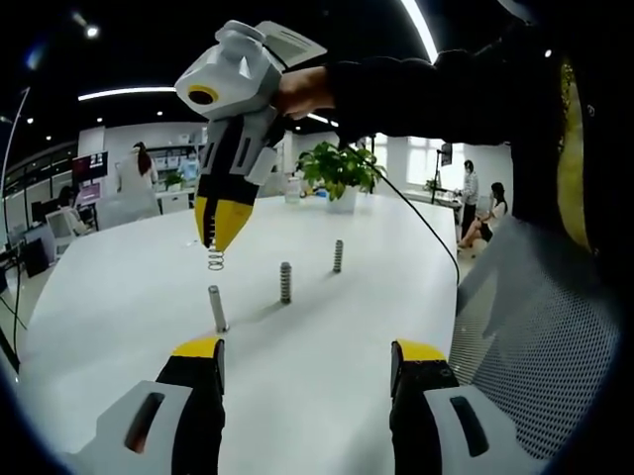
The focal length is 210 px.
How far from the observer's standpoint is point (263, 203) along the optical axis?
1.177 m

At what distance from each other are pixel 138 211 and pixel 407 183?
17.921 ft

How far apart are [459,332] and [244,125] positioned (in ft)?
1.222

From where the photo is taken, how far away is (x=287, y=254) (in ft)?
1.462

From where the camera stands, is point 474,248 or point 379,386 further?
point 474,248

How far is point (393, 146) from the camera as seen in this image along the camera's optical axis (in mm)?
4995

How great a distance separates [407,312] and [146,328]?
35.1cm

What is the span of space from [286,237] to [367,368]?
1.396 ft

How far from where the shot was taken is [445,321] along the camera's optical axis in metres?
0.236

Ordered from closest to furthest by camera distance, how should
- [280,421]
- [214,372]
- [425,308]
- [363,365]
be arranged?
1. [214,372]
2. [280,421]
3. [363,365]
4. [425,308]

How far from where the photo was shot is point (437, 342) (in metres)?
0.199

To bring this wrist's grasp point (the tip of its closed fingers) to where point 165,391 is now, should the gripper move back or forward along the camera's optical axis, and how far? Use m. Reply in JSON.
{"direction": "back", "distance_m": 0.068}

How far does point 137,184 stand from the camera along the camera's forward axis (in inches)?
61.03

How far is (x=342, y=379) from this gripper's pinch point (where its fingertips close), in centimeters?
8.4

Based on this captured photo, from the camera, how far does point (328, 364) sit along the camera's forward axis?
182 mm

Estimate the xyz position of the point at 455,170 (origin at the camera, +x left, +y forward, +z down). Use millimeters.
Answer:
(-3593, 4136, -1914)

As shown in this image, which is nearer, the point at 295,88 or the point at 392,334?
the point at 295,88

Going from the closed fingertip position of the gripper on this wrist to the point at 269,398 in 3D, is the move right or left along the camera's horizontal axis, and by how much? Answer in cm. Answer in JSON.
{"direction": "left", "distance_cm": 3.9}

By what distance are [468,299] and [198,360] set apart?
0.402m

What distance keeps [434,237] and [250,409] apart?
27.90 inches

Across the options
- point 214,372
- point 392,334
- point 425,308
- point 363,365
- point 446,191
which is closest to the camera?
point 214,372

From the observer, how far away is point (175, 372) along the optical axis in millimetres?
61

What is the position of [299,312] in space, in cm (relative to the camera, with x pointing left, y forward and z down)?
(1.6, 26.4, 8.5)

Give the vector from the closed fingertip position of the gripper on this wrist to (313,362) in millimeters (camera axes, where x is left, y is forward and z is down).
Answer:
(2, 69, 55)

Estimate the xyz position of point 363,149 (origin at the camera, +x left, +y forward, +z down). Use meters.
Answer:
(-0.218, 0.818, -0.417)

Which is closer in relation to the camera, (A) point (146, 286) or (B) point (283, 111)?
(B) point (283, 111)

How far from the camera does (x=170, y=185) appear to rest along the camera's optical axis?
9.309 ft
